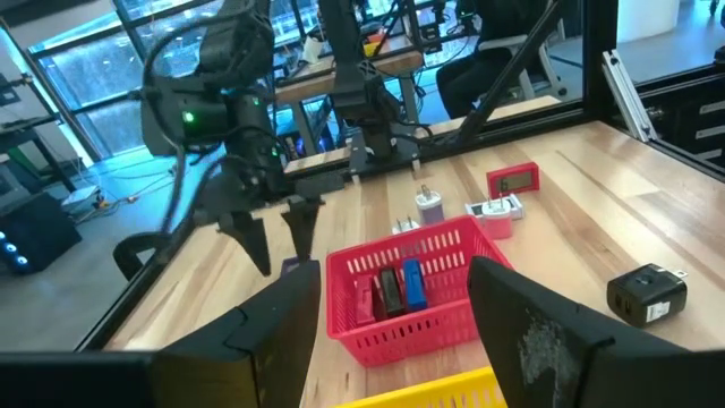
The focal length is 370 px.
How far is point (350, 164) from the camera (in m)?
0.667
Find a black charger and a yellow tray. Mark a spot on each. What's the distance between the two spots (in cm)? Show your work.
Black charger: at (648, 292), depth ≈ 26.8 cm
Yellow tray: at (467, 390), depth ≈ 22.4 cm
Difference in the image plane ≈ 15.4 cm
Depth difference = 26.8 - 22.4 = 4.4 cm
Distance = sqrt(difference in the image plane^2 + depth difference^2) = sqrt(15.4^2 + 4.4^2) = 16.0 cm
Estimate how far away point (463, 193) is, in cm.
52.3
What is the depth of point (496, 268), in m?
0.094
